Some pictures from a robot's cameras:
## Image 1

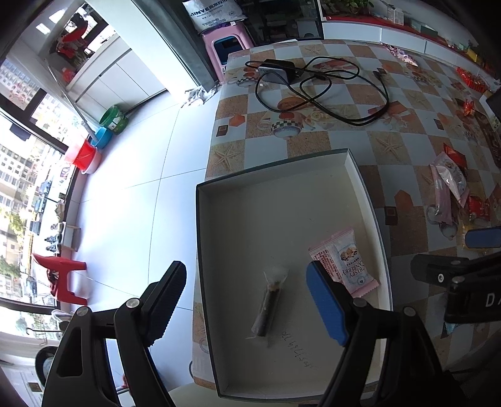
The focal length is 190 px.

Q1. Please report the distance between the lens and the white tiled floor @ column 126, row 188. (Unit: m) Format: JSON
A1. {"answer_m": 1.29}

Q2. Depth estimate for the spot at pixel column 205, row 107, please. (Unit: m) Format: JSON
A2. {"answer_m": 1.27}

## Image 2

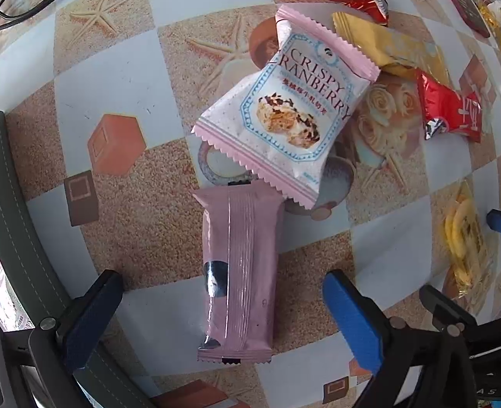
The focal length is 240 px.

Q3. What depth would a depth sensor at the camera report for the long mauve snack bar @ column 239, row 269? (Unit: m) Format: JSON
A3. {"answer_m": 0.09}

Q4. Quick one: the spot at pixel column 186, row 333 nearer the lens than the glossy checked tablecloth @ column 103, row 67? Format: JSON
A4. {"answer": false}

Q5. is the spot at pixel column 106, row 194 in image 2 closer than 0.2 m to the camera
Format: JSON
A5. {"answer": true}

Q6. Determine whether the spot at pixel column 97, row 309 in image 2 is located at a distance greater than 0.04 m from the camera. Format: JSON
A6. {"answer": true}

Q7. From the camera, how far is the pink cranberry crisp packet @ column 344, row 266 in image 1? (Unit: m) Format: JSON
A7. {"answer_m": 0.19}

